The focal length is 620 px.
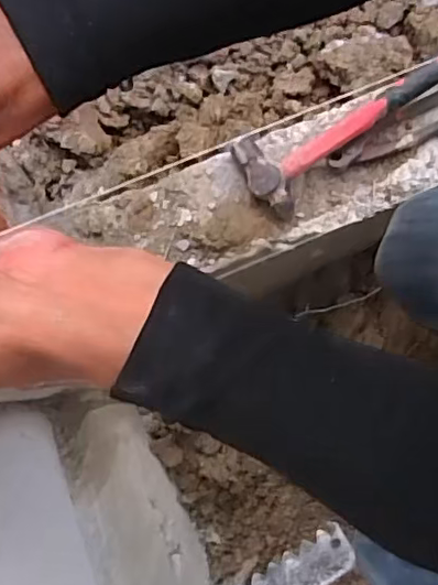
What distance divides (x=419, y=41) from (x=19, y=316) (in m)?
0.642

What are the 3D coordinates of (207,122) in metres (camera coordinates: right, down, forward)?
(-0.011, -0.199, 0.737)

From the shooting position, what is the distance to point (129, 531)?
2.209 ft

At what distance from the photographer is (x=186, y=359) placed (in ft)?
0.833

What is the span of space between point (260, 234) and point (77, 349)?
16.33 inches

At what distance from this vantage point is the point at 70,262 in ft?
0.884

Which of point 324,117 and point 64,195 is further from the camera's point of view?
point 64,195

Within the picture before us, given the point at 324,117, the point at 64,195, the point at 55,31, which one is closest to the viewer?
the point at 55,31

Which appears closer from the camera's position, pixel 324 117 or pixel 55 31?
pixel 55 31

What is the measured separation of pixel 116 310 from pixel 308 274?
565mm

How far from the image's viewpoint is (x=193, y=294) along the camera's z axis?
28.1cm

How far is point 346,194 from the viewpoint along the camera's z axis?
0.645m

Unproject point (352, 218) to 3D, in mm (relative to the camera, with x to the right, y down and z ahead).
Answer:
(141, -78, 642)

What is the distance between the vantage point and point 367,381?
0.278m

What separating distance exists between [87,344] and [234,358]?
5.8 centimetres

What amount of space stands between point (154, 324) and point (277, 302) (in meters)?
0.548

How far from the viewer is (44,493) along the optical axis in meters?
0.587

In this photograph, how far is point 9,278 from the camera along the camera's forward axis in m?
0.262

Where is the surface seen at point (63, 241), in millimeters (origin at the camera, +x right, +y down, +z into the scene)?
(-64, -22, 276)

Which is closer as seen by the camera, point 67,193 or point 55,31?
point 55,31

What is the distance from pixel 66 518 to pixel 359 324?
15.64 inches

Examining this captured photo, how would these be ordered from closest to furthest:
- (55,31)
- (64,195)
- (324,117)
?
1. (55,31)
2. (324,117)
3. (64,195)

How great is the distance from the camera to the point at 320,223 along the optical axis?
0.641 meters
